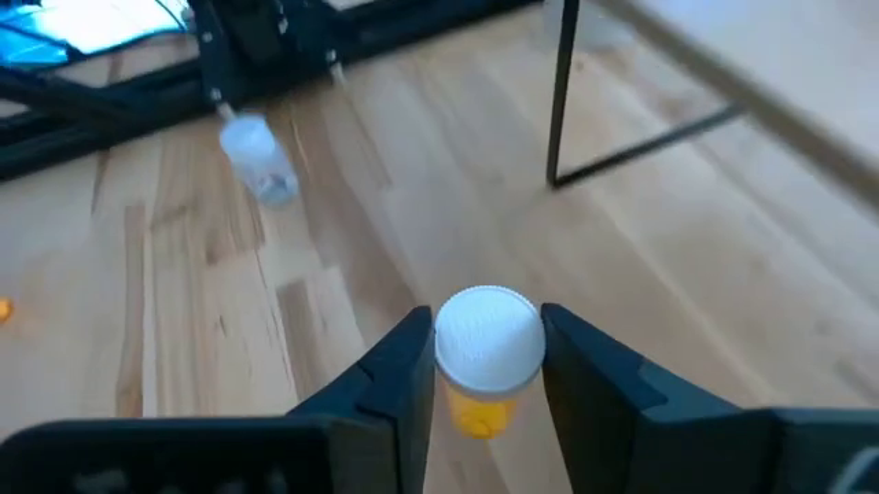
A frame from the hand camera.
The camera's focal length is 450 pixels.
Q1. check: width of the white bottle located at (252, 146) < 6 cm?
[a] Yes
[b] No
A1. a

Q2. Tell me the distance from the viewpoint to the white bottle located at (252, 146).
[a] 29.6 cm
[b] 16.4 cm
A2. a

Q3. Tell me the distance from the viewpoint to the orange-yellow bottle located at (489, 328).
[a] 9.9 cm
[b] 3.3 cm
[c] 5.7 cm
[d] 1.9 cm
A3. a

